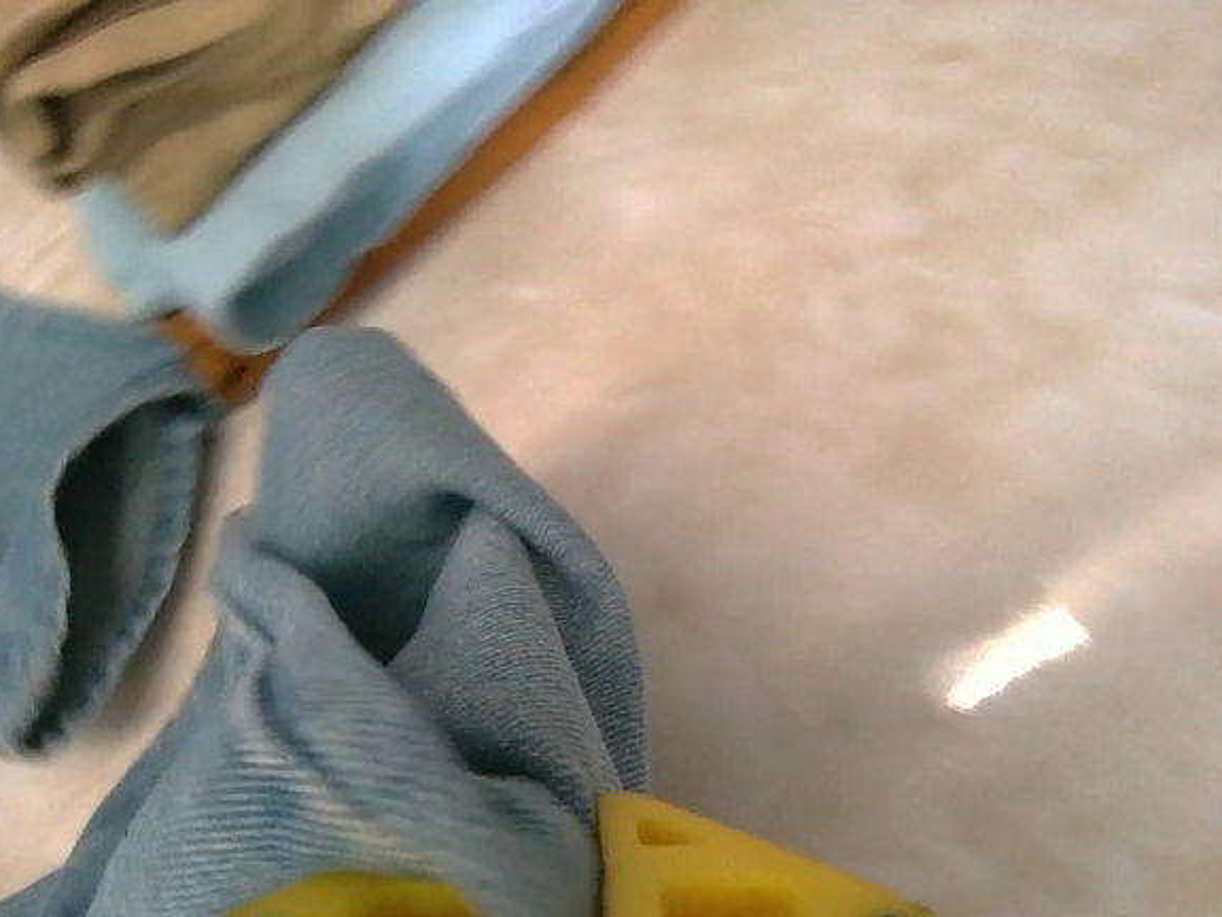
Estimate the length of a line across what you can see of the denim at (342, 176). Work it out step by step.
Real size ≈ 20.4 cm
Edges: (125, 300), (594, 33)
Size in the image = √((594 - 125)² + (300 - 33)²) = 540 px
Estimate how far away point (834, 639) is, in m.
0.24
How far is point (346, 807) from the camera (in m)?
0.07
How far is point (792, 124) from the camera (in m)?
0.28
